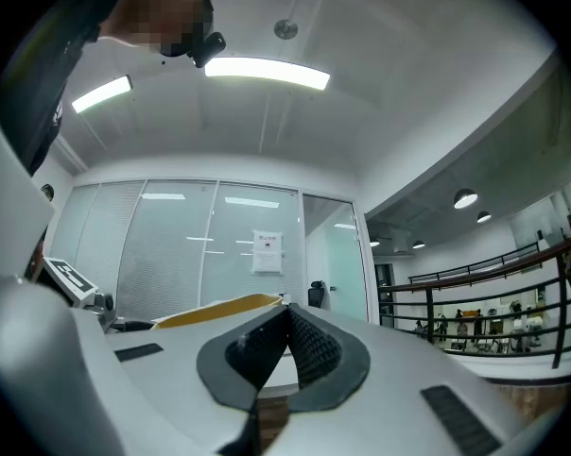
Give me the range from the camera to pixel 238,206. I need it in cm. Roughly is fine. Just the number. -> 167
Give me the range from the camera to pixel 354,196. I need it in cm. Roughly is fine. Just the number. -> 220
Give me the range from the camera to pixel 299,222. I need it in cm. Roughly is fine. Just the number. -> 177
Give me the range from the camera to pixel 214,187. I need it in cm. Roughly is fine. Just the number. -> 170
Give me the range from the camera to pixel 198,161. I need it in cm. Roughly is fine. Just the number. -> 178
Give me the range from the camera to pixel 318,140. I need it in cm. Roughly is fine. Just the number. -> 240
